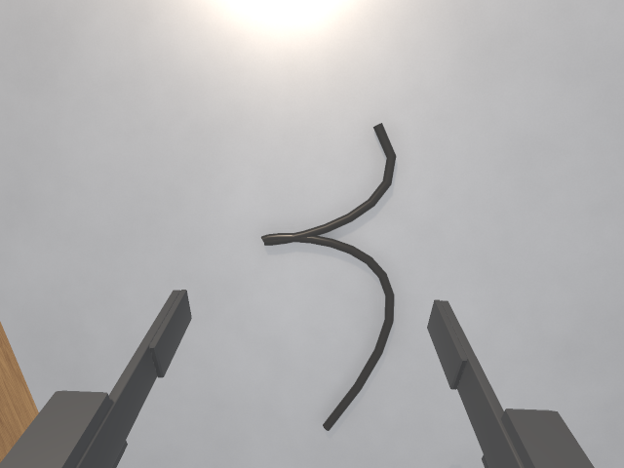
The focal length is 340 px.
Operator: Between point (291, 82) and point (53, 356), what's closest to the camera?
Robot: point (291, 82)
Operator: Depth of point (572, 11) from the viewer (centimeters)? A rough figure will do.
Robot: 17 centimetres
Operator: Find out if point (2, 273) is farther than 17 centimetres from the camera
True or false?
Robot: true
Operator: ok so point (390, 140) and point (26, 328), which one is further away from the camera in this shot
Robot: point (26, 328)
